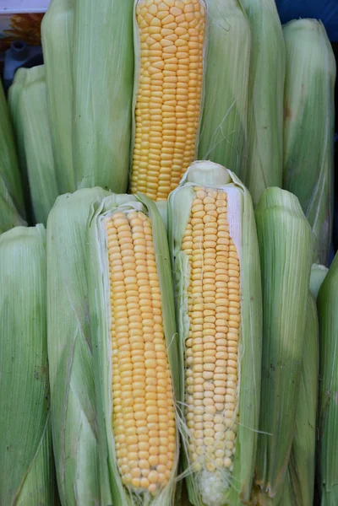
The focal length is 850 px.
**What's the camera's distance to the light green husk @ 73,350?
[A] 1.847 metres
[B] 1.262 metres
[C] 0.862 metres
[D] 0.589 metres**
[D]

